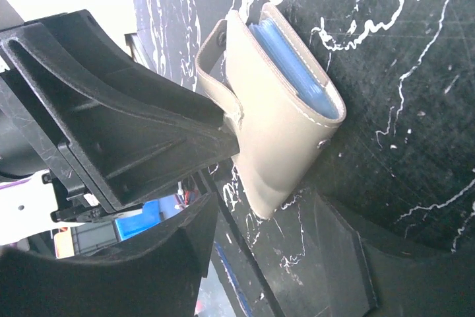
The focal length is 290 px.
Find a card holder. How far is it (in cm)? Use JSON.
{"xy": [284, 128], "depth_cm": 12.6}
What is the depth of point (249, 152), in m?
0.17
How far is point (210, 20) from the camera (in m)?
0.22
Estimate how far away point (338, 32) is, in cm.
11.7
